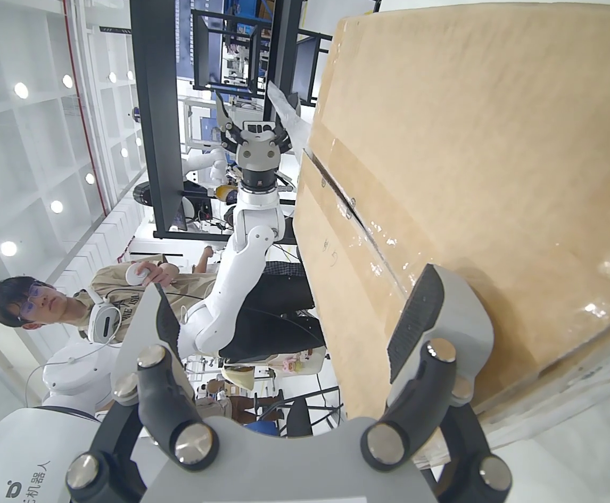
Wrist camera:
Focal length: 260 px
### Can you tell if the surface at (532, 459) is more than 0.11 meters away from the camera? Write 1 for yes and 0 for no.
1

